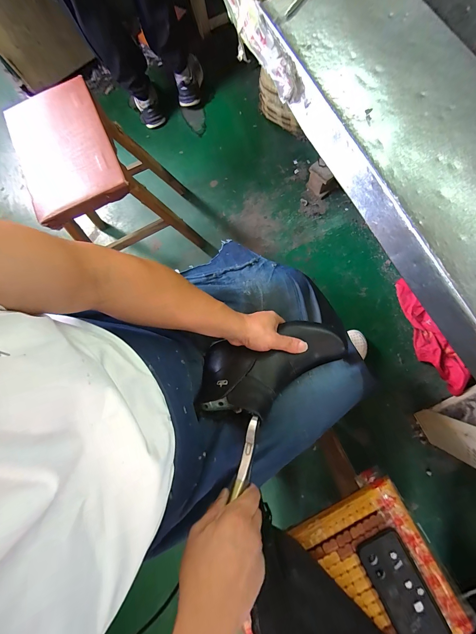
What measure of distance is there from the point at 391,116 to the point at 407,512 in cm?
65.9

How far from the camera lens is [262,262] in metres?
0.565

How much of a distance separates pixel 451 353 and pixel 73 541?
3.600ft

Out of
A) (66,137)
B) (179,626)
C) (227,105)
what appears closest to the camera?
(179,626)

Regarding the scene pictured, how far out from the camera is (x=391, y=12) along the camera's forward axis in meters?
0.363

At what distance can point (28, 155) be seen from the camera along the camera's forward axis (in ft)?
2.045

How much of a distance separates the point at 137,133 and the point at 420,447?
5.776ft

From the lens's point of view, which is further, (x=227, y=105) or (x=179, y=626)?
(x=227, y=105)

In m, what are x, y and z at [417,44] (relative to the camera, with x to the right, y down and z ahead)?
(0.276, -0.422, 0.350)

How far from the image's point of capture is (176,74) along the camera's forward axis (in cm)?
103.6

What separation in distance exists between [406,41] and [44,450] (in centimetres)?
67.4

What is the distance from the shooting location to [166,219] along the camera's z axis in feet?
2.869

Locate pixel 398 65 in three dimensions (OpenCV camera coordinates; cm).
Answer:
(24.5, -38.7, 35.3)

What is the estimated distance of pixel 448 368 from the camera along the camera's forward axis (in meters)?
0.886

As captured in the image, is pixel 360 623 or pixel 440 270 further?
pixel 360 623

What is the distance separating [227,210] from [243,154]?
11.43 inches

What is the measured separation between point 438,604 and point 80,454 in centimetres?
64.3

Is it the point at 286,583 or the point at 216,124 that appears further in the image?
the point at 216,124

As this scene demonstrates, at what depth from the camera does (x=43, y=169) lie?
61.9 centimetres

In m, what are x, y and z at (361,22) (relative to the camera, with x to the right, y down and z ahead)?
(0.199, -0.480, 0.369)

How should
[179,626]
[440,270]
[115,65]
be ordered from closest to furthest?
[179,626] → [440,270] → [115,65]

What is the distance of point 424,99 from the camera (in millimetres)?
336

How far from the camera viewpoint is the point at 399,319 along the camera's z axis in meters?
0.971
